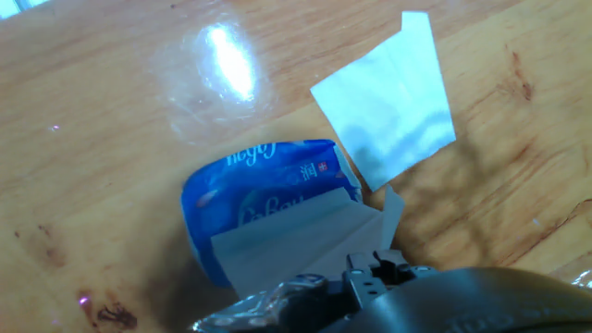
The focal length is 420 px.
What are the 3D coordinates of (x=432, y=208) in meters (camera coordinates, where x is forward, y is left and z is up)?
(0.419, -0.130, -0.039)

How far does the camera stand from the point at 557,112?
0.430 m

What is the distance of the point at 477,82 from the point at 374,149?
0.122m

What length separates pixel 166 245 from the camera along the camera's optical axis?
0.379 m

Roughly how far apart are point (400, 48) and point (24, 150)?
1.112 ft

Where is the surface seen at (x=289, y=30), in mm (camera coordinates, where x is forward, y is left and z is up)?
(374, 12, 124)

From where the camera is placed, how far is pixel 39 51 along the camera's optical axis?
34.3 centimetres

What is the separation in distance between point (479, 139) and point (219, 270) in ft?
0.917

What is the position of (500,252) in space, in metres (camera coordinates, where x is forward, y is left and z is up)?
(0.438, -0.207, -0.086)

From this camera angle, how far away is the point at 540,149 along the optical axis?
0.432 meters

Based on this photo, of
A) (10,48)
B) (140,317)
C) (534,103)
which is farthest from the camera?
(534,103)

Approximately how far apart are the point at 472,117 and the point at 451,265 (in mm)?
150

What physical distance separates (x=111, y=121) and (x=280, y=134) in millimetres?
145

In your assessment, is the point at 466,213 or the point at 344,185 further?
the point at 466,213

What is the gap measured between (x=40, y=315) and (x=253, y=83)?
27.6 cm

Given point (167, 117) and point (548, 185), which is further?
point (548, 185)

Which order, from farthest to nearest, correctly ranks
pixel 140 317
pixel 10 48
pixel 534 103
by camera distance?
pixel 534 103, pixel 140 317, pixel 10 48

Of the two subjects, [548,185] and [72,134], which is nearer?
[72,134]

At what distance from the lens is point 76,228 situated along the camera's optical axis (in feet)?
1.193

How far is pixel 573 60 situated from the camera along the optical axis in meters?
0.426

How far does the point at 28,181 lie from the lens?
353 millimetres

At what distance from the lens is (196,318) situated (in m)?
0.392

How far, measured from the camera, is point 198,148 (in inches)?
14.70
